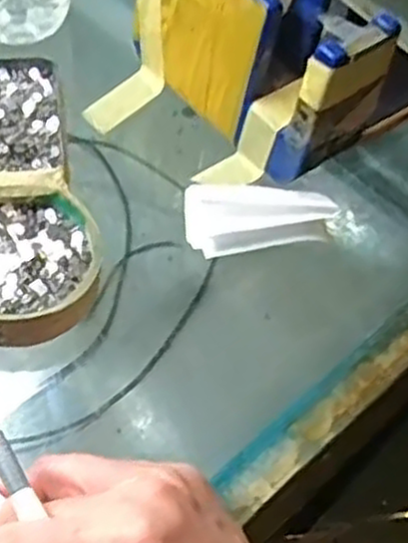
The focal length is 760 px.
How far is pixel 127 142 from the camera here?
657 mm

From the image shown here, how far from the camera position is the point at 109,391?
0.500 m

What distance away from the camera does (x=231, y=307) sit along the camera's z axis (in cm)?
55.8

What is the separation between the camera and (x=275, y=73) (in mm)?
396

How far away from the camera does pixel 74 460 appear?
0.266m

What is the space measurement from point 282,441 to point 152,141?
0.389 meters

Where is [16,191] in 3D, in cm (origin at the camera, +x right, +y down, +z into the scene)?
(-8.8, -3.7, 35.4)

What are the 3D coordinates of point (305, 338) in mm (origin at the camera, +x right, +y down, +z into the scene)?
(74, 51, 571)

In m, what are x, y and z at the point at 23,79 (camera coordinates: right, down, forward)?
(-0.098, -0.102, 0.414)

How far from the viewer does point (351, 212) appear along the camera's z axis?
0.644 m

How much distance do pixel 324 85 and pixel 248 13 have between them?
2.03 inches

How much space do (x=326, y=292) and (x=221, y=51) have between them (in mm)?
245

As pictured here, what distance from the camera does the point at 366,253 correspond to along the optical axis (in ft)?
2.056

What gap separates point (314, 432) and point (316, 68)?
6.23 inches

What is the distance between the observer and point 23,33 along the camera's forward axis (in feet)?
1.505

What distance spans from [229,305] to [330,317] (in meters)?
0.078

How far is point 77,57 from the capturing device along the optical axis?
2.447 feet

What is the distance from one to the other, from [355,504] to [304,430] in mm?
849
